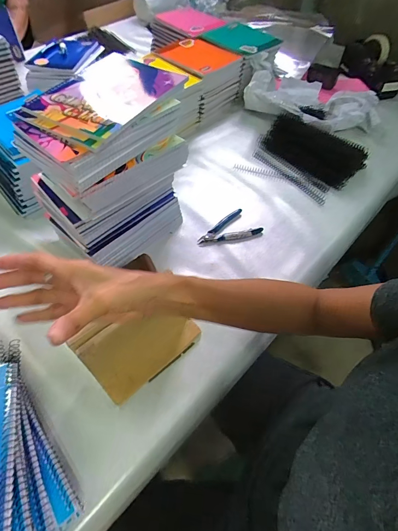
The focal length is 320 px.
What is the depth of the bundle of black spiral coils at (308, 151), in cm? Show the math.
Opposite edges: (271, 126), (357, 172)
Physical span across the line of sight ≈ 23.4 cm
Span in the image = √((357 - 271)² + (172 - 126)²) = 98 px
Distance from the camera = focal length × physical span / span in the image = 320 × 23.4 / 98 = 76.4 cm
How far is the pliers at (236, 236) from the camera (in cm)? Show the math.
Opposite edges: (200, 245), (260, 227)
Physical span across the line of sight ≈ 12.3 cm
Span in the image = √((260 - 200)² + (245 - 227)²) = 63 px
Distance from the camera = focal length × physical span / span in the image = 320 × 12.3 / 63 = 62.5 cm
